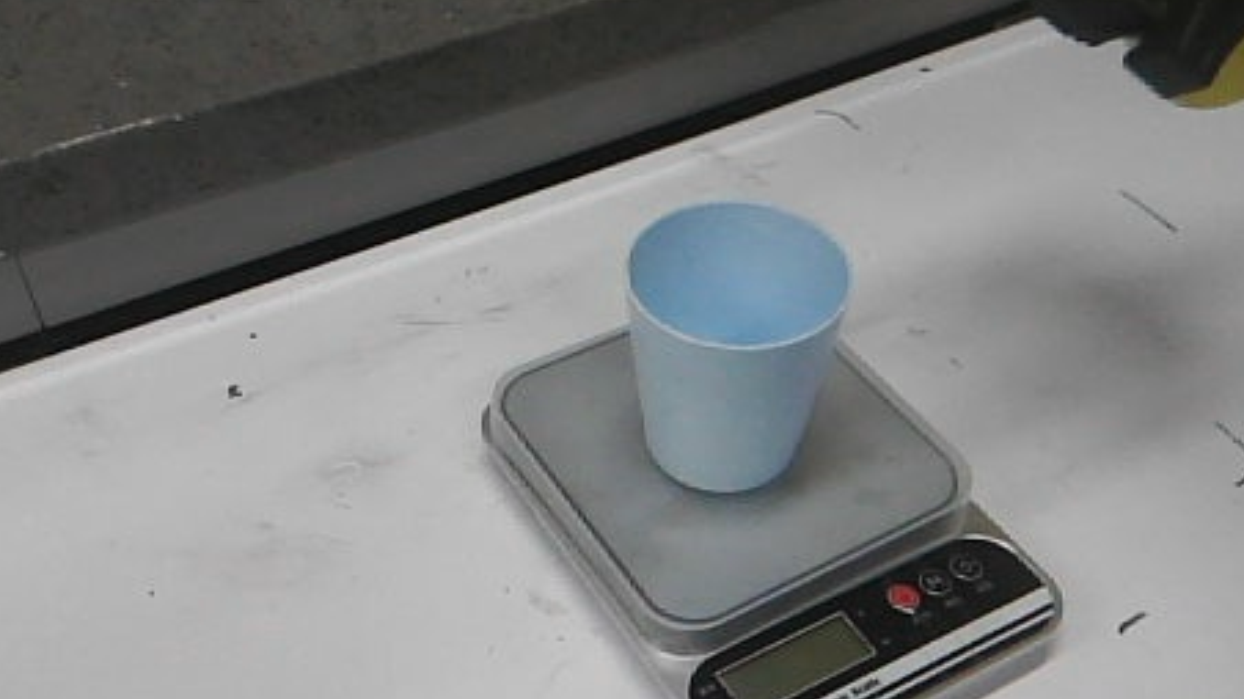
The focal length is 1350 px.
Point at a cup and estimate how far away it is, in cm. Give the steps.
Location: (738, 287)
Opposite edges: (738, 202), (738, 491)
Apparent size = 491 - 202 = 289 px
Actual size ≈ 10.1 cm
Depth = focal length × actual size / apparent size = 1350 × 10.1 / 289 = 47.2 cm
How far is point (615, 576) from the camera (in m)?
0.47
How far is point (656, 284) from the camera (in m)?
0.47
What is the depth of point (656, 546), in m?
0.48
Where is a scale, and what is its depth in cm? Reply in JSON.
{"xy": [813, 612], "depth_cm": 47.7}
